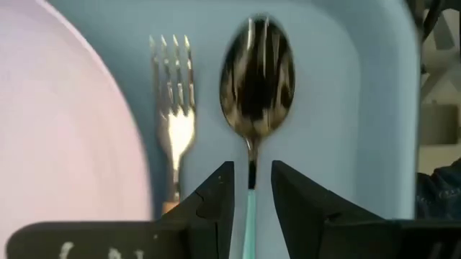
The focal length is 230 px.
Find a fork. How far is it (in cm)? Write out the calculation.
Location: (175, 110)
Edge pixels: (157, 124), (194, 122)
Span in the image = sqrt((194 - 157)**2 + (124 - 122)**2) = 37 px
Physical span ~ 2.3 cm
Depth = focal length * physical span / span in the image = 230 * 2.3 / 37 = 14.3 cm
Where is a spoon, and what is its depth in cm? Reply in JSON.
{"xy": [256, 91], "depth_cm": 12.3}
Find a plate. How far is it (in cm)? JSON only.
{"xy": [74, 172], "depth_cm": 13.5}
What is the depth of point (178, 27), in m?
0.140
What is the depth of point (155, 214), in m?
0.144
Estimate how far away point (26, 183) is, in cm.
13.8
